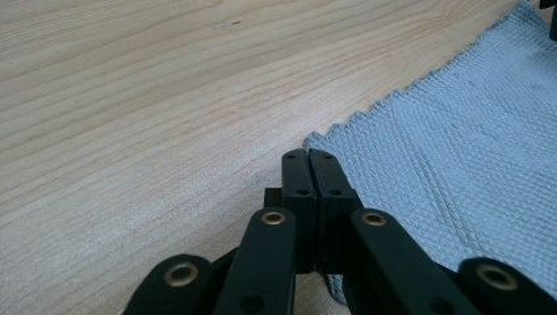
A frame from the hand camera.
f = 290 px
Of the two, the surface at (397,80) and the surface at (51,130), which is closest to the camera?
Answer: the surface at (51,130)
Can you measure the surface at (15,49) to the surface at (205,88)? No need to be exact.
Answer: approx. 9 cm
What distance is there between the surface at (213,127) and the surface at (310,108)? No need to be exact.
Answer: approx. 5 cm
